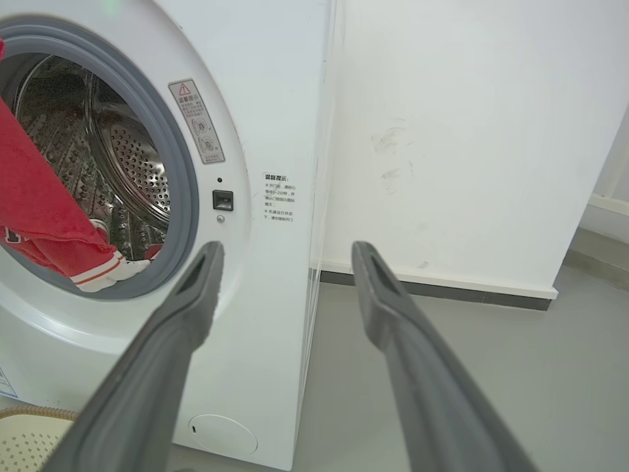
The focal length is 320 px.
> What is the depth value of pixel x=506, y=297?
The depth is 1.008 metres.
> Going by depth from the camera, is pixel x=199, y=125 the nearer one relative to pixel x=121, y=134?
Yes.
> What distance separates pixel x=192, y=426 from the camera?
Estimated at 0.507 metres.
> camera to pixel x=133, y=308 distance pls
I'd estimate 0.432 metres.
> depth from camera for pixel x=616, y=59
It's roughly 0.740 metres from the lens.
